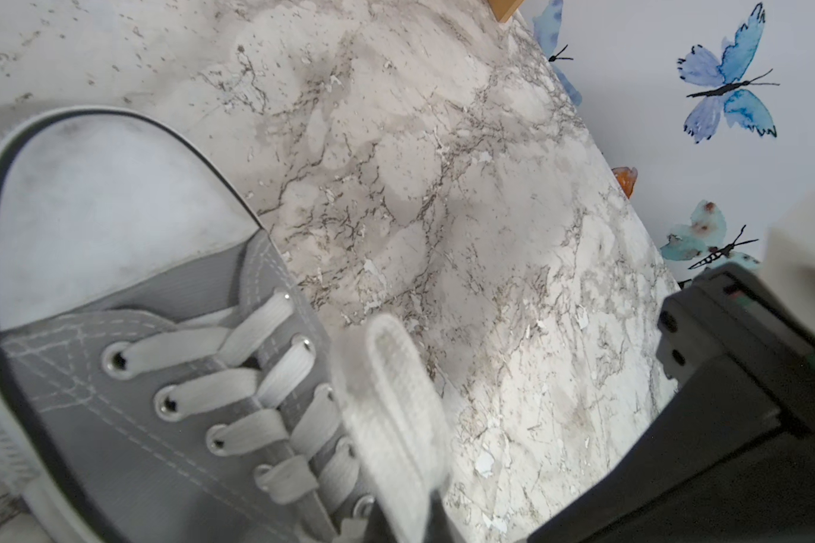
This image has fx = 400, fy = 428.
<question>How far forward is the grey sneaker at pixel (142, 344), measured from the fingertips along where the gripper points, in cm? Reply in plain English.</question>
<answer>Moving straight along its axis, the tool tip reaches the level of the grey sneaker at pixel (142, 344) after 2.2 centimeters.</answer>
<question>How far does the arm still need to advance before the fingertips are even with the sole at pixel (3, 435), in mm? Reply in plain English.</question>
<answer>In the pointing direction, the distance still to close between the jaws and the sole at pixel (3, 435) is 6 millimeters.</answer>
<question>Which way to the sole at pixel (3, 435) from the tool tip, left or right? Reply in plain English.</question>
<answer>To reach the sole at pixel (3, 435), the hand has to go left.</answer>
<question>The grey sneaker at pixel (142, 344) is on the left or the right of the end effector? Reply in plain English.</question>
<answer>For alignment with the grey sneaker at pixel (142, 344), the direction of travel is left.</answer>
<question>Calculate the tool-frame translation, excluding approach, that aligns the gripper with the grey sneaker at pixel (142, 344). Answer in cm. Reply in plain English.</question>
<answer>In the gripper frame, pointing the fingers straight at the grey sneaker at pixel (142, 344) calls for a shift of 6.6 centimeters to the left and 2.9 centimeters up.</answer>
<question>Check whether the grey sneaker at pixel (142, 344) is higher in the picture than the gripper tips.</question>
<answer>Yes.</answer>
